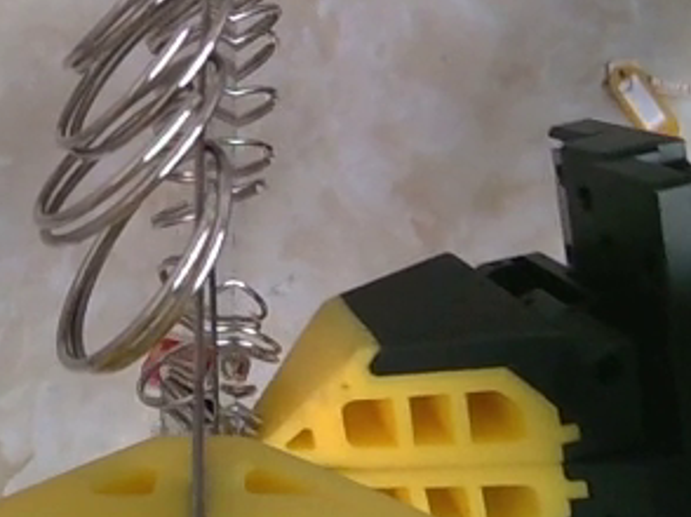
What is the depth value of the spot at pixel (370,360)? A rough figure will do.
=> 185 mm
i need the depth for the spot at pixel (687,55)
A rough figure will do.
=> 536 mm
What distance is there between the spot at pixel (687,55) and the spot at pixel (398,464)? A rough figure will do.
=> 417 mm
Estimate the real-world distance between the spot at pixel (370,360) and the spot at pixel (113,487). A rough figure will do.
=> 107 mm
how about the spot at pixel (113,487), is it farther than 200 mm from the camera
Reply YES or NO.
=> NO
